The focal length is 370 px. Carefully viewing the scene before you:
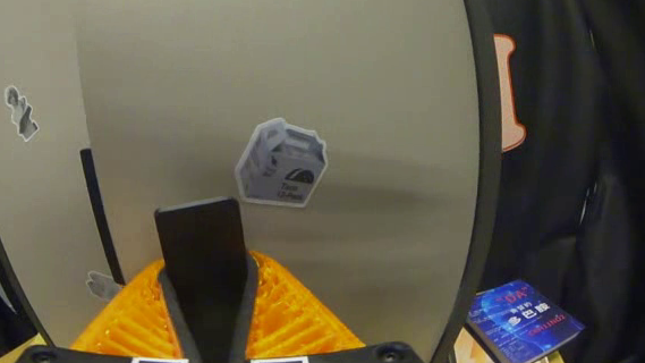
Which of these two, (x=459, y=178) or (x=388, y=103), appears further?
(x=459, y=178)

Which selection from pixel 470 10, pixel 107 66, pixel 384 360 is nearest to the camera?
pixel 384 360

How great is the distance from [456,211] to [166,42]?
0.23m

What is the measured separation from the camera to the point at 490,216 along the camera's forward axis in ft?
0.91

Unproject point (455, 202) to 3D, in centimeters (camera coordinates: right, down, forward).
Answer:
(9.9, 2.2, 25.9)

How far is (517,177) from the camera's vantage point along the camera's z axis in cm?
87.3

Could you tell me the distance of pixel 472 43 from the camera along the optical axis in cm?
22.6

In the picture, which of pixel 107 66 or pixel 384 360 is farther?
pixel 107 66

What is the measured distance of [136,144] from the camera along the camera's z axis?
15.8cm

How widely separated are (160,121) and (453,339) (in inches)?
14.31

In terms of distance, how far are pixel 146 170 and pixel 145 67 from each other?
0.06 metres

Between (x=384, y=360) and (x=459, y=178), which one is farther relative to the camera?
(x=459, y=178)

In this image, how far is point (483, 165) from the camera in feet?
0.84

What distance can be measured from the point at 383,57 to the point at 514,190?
835mm

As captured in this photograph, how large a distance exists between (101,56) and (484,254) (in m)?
0.33

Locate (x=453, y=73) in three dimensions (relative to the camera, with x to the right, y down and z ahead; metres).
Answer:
(0.094, -0.076, 0.230)

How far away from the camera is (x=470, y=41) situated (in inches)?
8.89

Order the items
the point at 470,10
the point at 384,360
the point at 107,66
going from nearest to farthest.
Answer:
the point at 384,360 → the point at 107,66 → the point at 470,10

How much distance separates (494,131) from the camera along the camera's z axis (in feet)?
0.83

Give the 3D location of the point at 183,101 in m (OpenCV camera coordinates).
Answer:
(-0.066, -0.043, 0.160)

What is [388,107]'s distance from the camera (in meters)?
0.22

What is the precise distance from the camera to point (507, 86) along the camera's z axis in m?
0.80

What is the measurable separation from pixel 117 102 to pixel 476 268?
0.31 m
